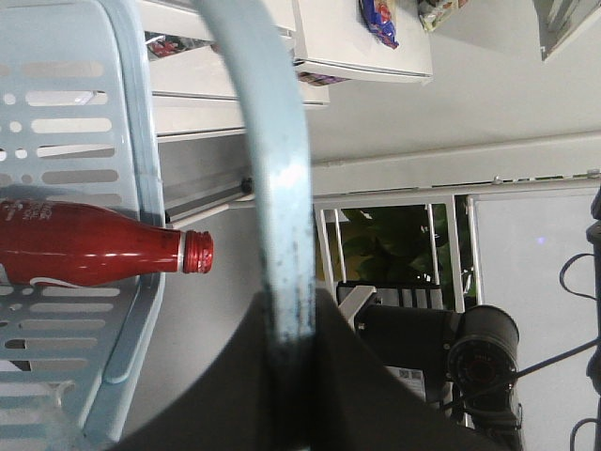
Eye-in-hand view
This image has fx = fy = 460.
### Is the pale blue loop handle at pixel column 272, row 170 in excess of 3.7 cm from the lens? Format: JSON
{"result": true}

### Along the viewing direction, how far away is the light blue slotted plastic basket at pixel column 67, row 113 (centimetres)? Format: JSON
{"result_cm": 29.1}

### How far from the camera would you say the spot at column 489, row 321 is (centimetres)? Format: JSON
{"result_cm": 47.3}

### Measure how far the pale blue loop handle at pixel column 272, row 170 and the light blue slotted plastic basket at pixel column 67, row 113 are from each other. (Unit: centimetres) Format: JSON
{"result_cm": 25.5}

